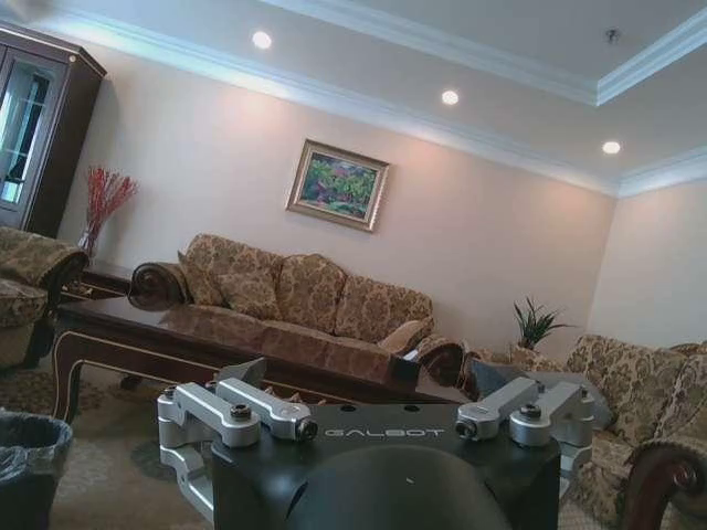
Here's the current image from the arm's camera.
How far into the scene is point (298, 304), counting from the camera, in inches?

Roughly 138.7in.

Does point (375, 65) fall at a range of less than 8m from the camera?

Yes

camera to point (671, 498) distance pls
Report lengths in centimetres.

Estimated at 130.9cm.

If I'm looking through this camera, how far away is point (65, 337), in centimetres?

Somewhere near 167.4cm.

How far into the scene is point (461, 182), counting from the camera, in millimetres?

Depth: 4035mm.

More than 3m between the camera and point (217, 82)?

Yes

